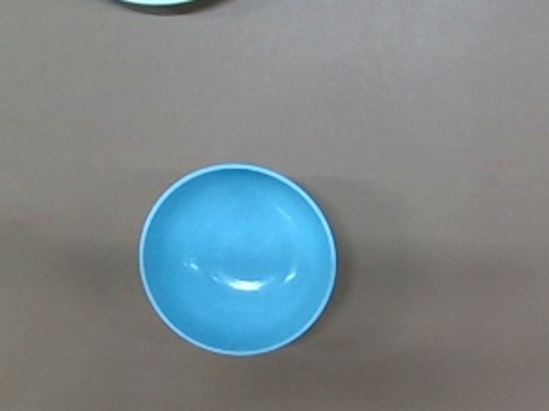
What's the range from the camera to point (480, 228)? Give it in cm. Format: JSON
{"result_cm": 52}

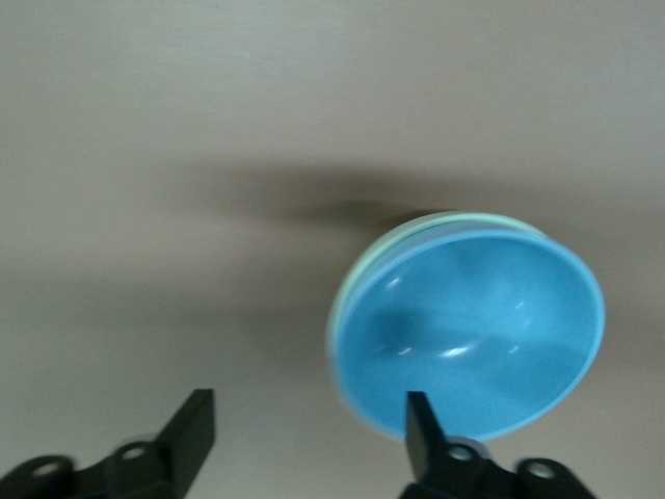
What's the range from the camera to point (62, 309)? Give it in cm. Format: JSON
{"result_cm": 26}

